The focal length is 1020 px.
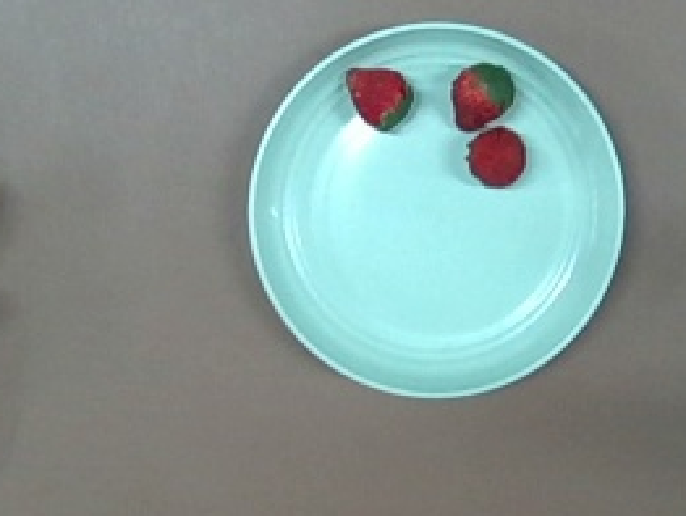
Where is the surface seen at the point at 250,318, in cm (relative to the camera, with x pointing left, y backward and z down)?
(5.2, -57.7, 3.4)

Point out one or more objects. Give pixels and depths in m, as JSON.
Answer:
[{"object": "plate", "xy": [420, 265], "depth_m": 0.560}, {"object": "strawberries", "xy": [483, 95], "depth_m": 0.517}]

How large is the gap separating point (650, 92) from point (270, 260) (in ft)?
0.733

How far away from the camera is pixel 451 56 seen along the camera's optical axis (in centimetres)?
53.9

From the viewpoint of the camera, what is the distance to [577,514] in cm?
57.9

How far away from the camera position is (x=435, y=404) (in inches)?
22.68

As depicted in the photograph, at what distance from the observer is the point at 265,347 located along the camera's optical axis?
579 mm

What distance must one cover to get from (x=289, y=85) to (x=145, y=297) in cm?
14.4

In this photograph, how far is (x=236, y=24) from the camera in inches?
21.86

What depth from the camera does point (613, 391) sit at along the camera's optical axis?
1.862 feet

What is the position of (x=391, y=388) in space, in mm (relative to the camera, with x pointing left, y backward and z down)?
(-27, -552, 72)

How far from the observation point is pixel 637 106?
1.790ft

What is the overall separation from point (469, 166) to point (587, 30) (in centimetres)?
9.6

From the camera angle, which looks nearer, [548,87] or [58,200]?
[548,87]

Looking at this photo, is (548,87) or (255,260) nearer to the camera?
(548,87)

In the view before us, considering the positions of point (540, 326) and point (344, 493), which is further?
point (344, 493)

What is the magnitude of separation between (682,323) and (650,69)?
0.141 metres

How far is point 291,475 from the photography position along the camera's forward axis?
23.15 inches
